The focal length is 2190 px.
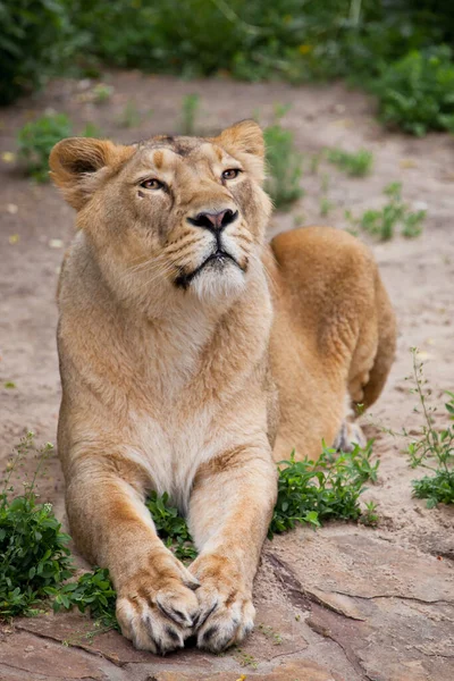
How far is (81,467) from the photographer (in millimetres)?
7684

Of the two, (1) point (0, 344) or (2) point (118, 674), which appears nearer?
(2) point (118, 674)

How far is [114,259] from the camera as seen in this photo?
25.5ft

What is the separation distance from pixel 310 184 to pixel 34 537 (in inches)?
408

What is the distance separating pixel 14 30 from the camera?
18.4 metres

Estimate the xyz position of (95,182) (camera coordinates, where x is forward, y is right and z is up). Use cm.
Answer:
(817, -49, 59)

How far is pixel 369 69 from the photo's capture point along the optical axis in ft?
67.7

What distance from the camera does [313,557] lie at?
749 cm

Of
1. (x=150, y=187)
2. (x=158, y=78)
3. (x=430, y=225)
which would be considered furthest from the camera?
(x=158, y=78)

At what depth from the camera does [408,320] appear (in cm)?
1309

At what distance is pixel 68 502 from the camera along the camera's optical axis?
770 centimetres

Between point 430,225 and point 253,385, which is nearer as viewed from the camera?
point 253,385

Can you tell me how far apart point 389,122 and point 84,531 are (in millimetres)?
12120

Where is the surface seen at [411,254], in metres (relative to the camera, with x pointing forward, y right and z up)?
(14.87, 1.26, 0.58)

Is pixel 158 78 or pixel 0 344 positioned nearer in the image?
pixel 0 344

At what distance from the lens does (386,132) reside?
18.9 metres

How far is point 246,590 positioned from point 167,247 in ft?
4.24

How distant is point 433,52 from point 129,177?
39.0 ft

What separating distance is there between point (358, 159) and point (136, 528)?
10.4m

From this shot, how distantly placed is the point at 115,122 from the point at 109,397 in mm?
11469

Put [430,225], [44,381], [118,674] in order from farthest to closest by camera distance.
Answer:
[430,225] > [44,381] > [118,674]

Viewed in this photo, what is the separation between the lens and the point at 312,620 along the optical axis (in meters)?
6.71

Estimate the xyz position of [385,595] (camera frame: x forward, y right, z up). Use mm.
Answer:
(7023, 509, -819)
